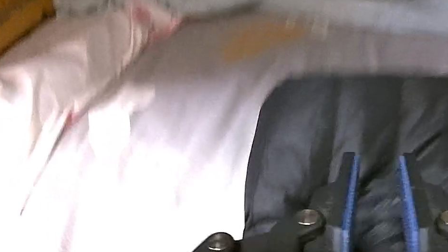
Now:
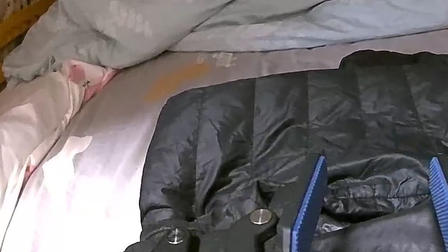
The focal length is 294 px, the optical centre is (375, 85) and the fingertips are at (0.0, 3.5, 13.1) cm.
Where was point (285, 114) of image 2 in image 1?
[434, 126]
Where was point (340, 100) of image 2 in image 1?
out of view
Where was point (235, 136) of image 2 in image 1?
[379, 145]
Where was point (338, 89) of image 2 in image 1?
out of view
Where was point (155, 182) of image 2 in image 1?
[272, 189]
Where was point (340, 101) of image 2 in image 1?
out of view
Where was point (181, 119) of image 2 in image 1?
[305, 113]
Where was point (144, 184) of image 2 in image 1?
[254, 189]
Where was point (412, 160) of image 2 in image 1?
out of view
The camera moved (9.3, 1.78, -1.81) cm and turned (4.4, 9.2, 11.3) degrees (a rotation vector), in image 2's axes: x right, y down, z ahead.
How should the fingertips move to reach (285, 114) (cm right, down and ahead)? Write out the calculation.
Same point in image 1: (434, 126)
Lens distortion: small
Without the rotation = (434, 126) rotated by (-4.4, -9.2, -11.3) degrees = (396, 140)
Parallax in x = 396 - 285 = 111 px
Pixels from centre = 396 - 375 = 21 px
Depth = (focal length * move right - pixels from centre * move ahead) / parallax = (294 * 9.3 - 21 * (-1.81)) / 111 = (2734.2 - (-38.01)) / 111 = 2772.21 / 111 = 25.0 cm
Right of the camera ≈ -7.9 cm
Down from the camera ≈ 2.6 cm
From the fingertips = (right, down, depth) - fingertips = (-7.9, 2.6, 25.0) - (0.0, 3.5, 13.1) = (-7.9, -0.9, 11.9) cm
Between the fingers? no
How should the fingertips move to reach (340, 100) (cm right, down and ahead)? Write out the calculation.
Same point in image 1: out of view, so can't triangulate
Estimated depth ≈ 26.2 cm
Right of the camera = (x - centre x) * depth / focal length = (340 - 375) * 26.2 / 294 = -3.1 cm
Down from the camera = (y - centre y) * depth / focal length = (100 - 85) * 26.2 / 294 = 1.3 cm
From the fingertips = (right, down, depth) - fingertips = (-3.1, 1.3, 26.2) - (0.0, 3.5, 13.1) = (-3.1, -2.2, 13.1) cm
Between the fingers? no
